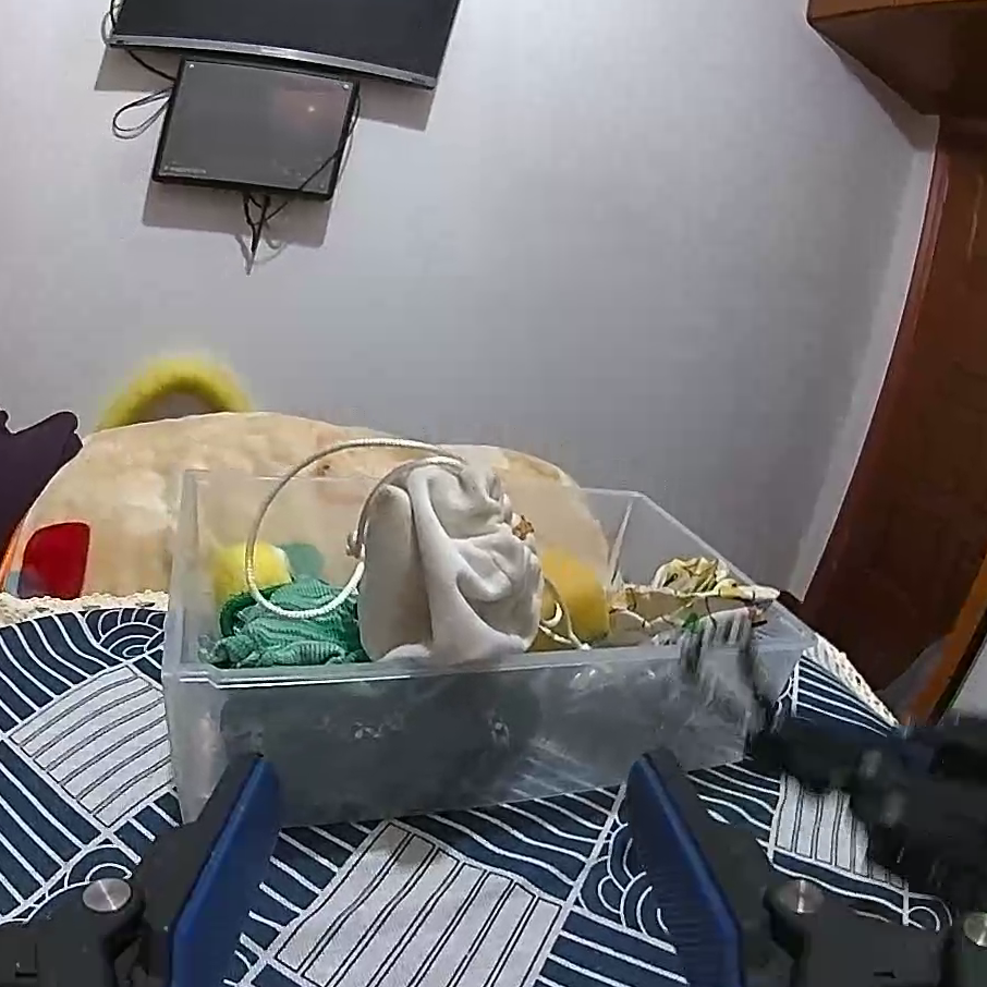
toward the yellow felt ball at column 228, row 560, the camera-relative depth direction for the white drawstring pouch: farther
the on-screen vertical direction for getting the box at column 386, row 736 to the white drawstring pouch is up
In this shot, the vertical image direction of the yellow felt ball with respect to the box at column 386, row 736 is up.
Left/right direction to push the white drawstring pouch to the yellow felt ball: left.
Moving the yellow felt ball over to the box at column 386, row 736 requires a horizontal shift in the frame to the right.
